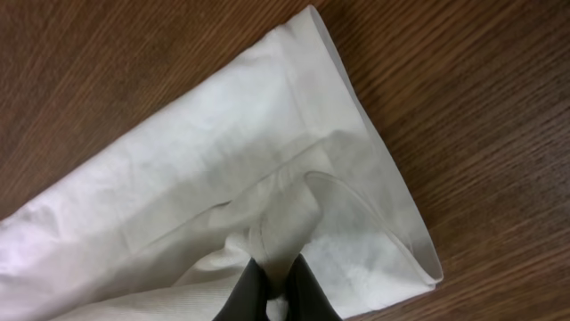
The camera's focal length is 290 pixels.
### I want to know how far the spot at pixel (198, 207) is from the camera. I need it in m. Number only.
0.163

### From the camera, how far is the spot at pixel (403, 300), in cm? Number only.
13.8

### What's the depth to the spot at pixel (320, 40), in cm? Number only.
12.6

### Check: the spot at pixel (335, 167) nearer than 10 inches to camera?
yes

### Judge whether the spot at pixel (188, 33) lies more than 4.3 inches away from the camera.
yes

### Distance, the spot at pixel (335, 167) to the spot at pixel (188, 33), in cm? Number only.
10.1

